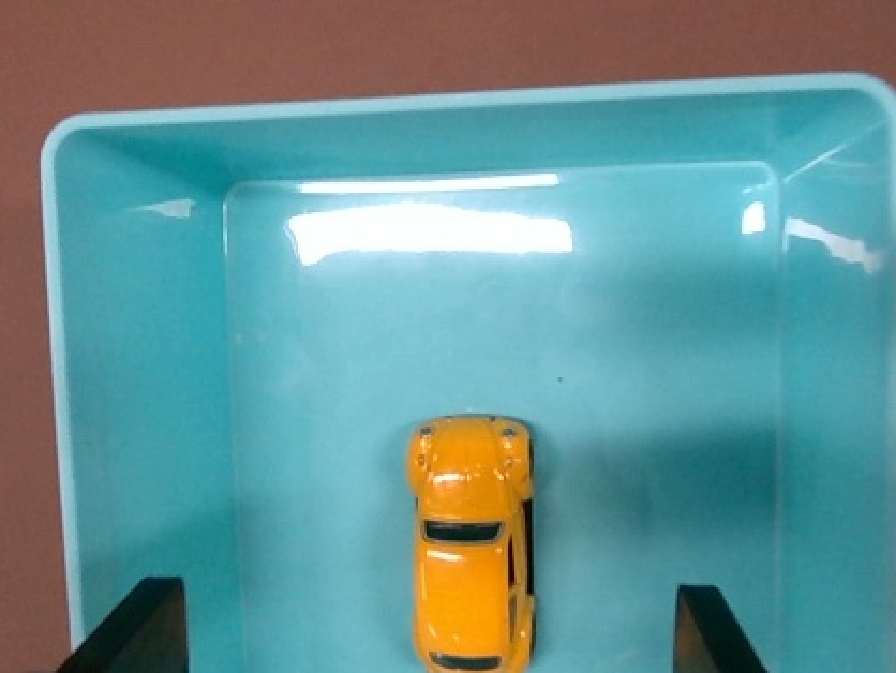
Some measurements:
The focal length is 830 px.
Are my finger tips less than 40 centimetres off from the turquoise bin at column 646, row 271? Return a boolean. true
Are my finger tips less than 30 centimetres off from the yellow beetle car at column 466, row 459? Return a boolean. true
